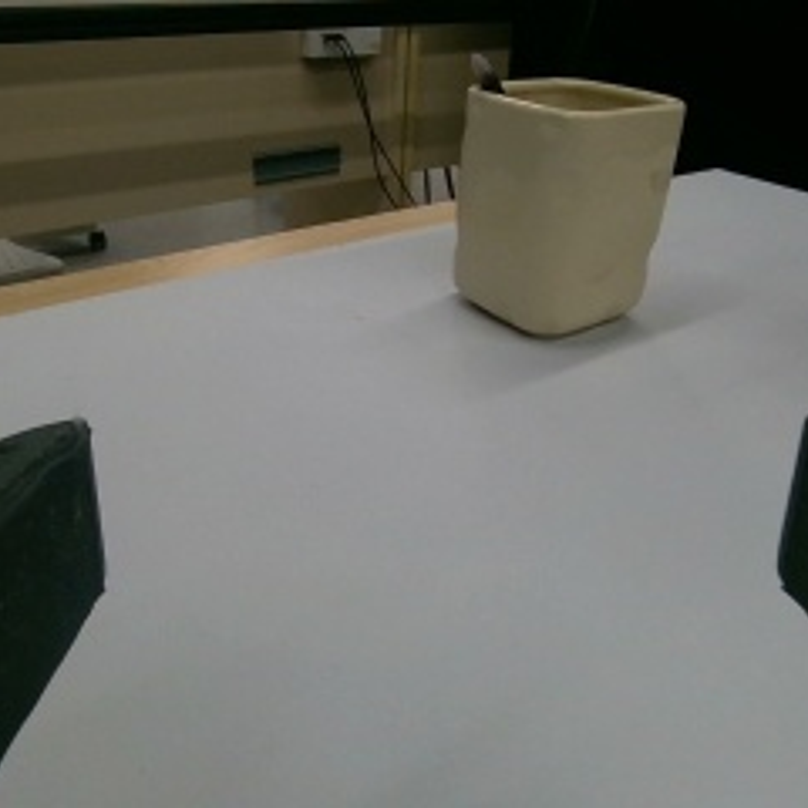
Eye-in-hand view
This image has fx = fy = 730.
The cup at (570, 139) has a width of 3.8 in.
